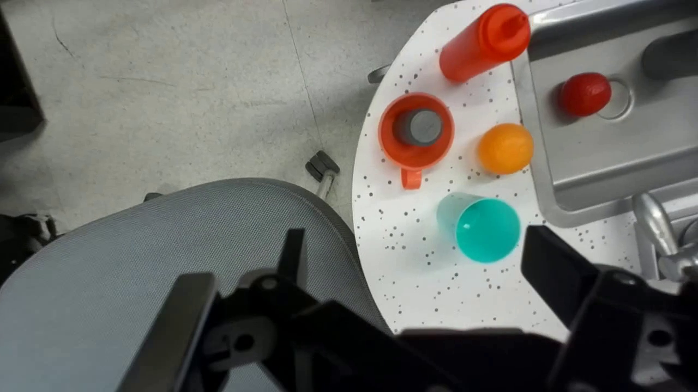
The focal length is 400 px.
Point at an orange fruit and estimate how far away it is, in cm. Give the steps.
Position in the image: (505, 148)
Endpoints: (502, 124), (507, 174)
Apparent span = √((507 - 502)² + (174 - 124)²) = 50 px
Real span ≈ 4.0 cm
Depth = focal length · real span / apparent span = 400 · 4.0 / 50 = 32.0 cm
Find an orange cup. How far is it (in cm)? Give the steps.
Position in the image: (414, 157)
Endpoints: (391, 161), (440, 100)
Apparent span = √((440 - 391)² + (161 - 100)²) = 78 px
Real span ≈ 5.9 cm
Depth = focal length · real span / apparent span = 400 · 5.9 / 78 = 30.3 cm
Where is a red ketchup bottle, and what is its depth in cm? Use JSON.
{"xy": [480, 43], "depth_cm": 25.2}
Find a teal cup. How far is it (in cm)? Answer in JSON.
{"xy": [487, 230], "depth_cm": 29.4}
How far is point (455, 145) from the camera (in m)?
0.347
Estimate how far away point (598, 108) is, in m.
0.382
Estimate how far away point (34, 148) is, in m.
0.893
